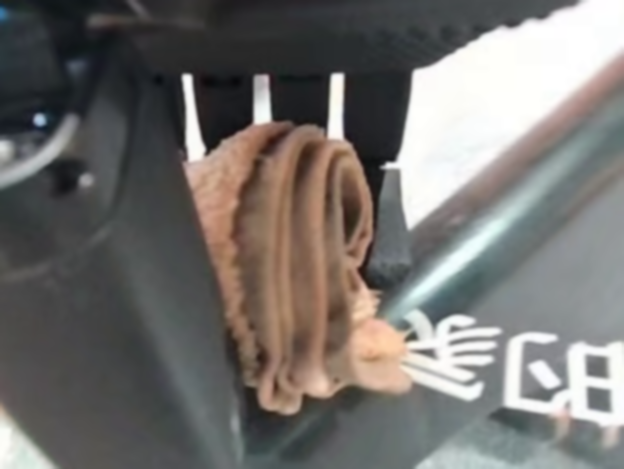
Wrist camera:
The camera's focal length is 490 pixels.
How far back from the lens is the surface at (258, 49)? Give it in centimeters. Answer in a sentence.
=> The camera is 6.5 centimetres from the surface at (258, 49).
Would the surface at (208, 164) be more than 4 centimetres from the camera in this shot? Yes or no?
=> Yes
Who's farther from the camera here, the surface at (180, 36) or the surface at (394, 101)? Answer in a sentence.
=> The surface at (394, 101) is the more distant one.
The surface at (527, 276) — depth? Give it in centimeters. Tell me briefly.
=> Around 17.1 centimetres.
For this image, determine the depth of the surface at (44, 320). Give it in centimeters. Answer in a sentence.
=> Its depth is about 5.9 centimetres.
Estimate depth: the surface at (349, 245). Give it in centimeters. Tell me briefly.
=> Somewhere near 11.4 centimetres.
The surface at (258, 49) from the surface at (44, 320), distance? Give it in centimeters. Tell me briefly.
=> Close to 4.5 centimetres.
